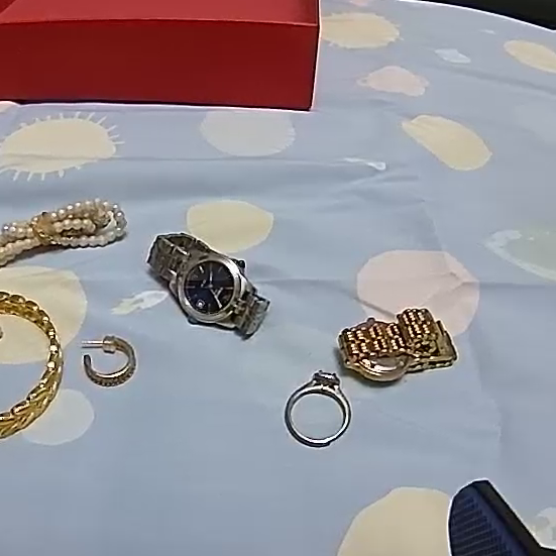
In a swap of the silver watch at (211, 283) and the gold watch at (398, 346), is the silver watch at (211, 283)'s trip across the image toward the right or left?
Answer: right
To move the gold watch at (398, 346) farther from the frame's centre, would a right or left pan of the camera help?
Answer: left
